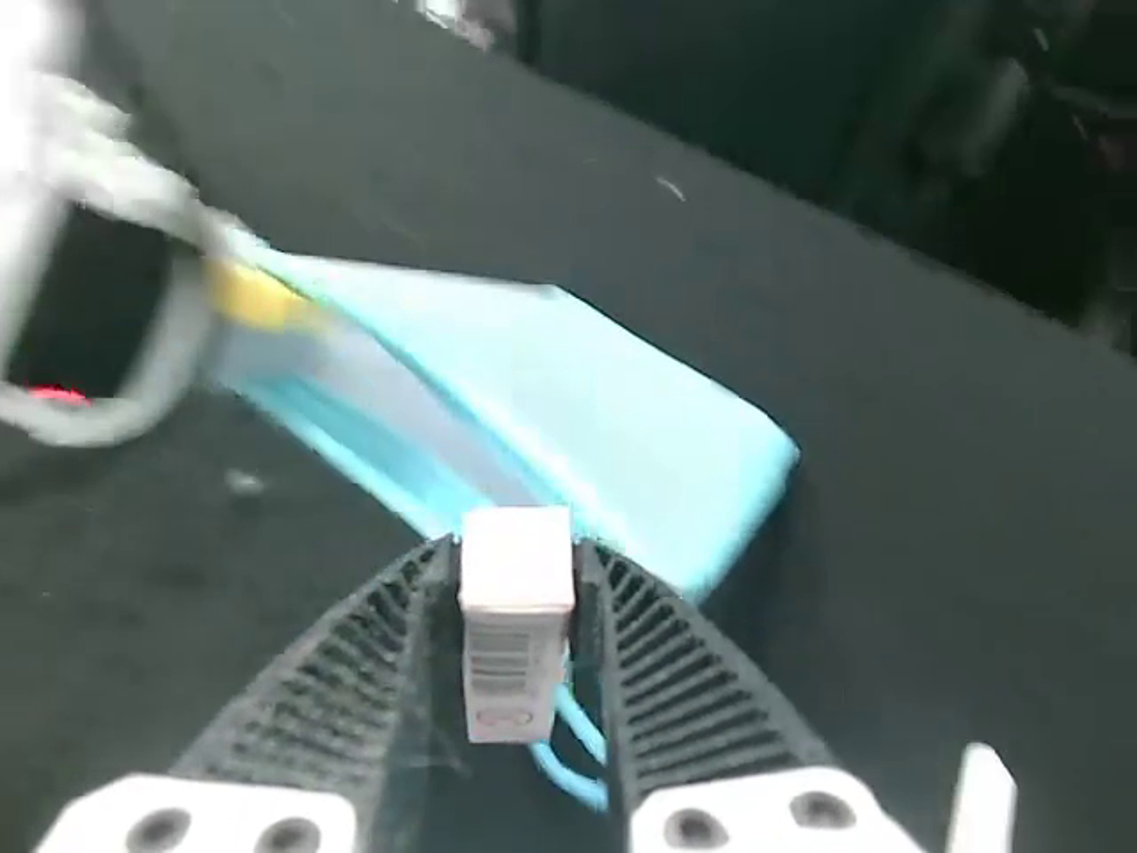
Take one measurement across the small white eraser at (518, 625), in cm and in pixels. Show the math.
Actual size ≈ 1.6 cm
Endpoints: (464, 625), (569, 625)
Apparent size = 569 - 464 = 105 px
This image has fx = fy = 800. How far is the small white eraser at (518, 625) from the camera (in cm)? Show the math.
Depth = focal length · actual size / apparent size = 800 · 1.6 / 105 = 12.2 cm
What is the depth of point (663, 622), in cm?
10.6
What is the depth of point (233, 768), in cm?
8.1
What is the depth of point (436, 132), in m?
0.439
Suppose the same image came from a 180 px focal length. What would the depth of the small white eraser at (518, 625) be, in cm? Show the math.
Depth = focal length · actual size / apparent size = 180 · 1.6 / 105 = 2.7 cm
